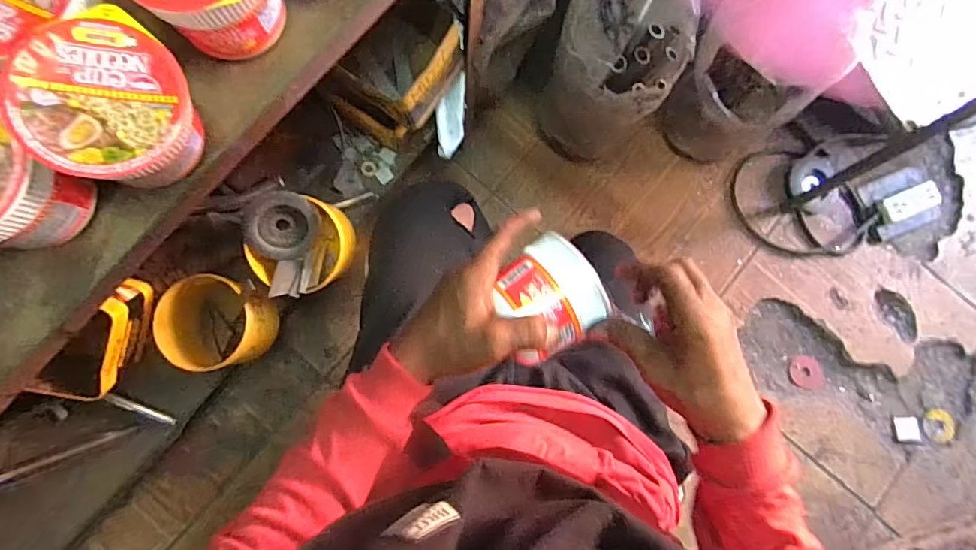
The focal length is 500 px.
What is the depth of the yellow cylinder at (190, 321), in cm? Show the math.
Opposite edges: (151, 323), (280, 323)
Real size ≈ 15.6 cm
Apparent size = 280 − 151 = 129 px
Depth = focal length × real size ÷ apparent size = 500 × 15.6 ÷ 129 = 60.5 cm
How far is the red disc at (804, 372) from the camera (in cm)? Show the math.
Opposite edges: (787, 372), (823, 372)
Real size ≈ 5.7 cm
Apparent size = 823 − 787 = 36 px
Depth = focal length × real size ÷ apparent size = 500 × 5.7 ÷ 36 = 79.2 cm
